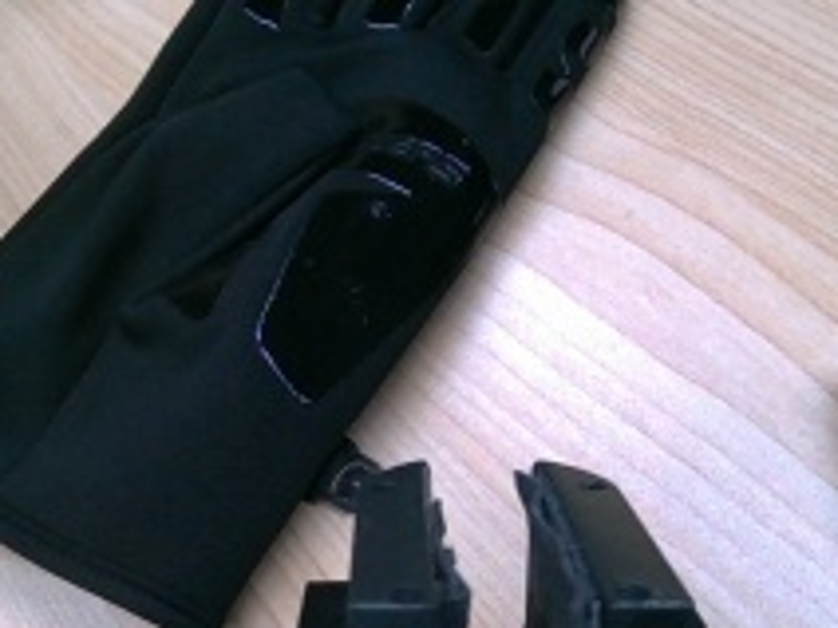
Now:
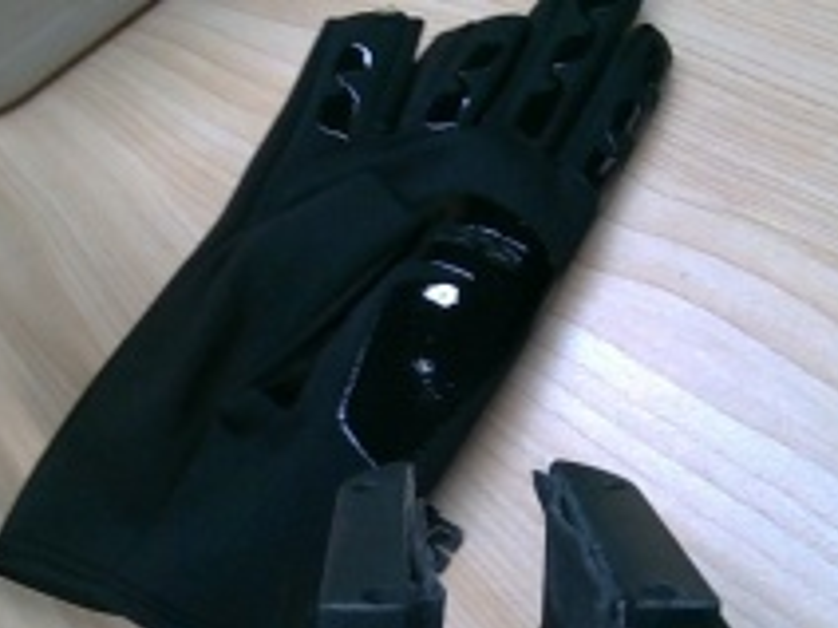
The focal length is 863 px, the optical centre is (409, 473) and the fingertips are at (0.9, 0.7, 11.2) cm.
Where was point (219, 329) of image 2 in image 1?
[122, 227]
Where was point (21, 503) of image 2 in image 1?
out of view
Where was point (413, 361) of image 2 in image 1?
[340, 280]
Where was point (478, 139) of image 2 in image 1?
[423, 44]
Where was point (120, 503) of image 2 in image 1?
[0, 414]
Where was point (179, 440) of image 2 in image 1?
[72, 347]
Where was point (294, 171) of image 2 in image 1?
[216, 58]
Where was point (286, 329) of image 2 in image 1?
[200, 234]
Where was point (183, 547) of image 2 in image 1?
[71, 466]
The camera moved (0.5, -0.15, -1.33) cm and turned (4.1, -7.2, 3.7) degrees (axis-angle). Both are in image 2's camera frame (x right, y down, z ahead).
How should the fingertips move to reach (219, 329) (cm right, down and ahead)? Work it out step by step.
Same point in image 1: (122, 227)
Lens distortion: small, but the shift is too small to rely on once the turn is undone
Depth by eye ≈ 21.0 cm
Right of the camera = (x - centre x) * depth / focal length = (219 - 409) * 21.0 / 863 = -4.6 cm
Down from the camera = (y - centre y) * depth / focal length = (329 - 473) * 21.0 / 863 = -3.5 cm
Offset = (right, down, depth) - fingertips = (-4.6, -3.5, 21.0) - (0.9, 0.7, 11.2) = (-5.5, -4.2, 9.8) cm
If I closed now, would that point be between the fingertips? no
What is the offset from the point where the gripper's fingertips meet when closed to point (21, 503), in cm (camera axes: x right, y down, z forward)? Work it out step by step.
Same point in image 1: out of view, so can't triangulate
Depth by eye ≈ 19.7 cm
Right of the camera = (x - centre x) * depth / focal length = (21 - 409) * 19.7 / 863 = -8.9 cm
Down from the camera = (y - centre y) * depth / focal length = (503 - 473) * 19.7 / 863 = 0.7 cm
Offset = (right, down, depth) - fingertips = (-8.9, 0.7, 19.7) - (0.9, 0.7, 11.2) = (-9.8, 0.0, 8.5) cm
If I closed now, would that point be between the fingertips? no
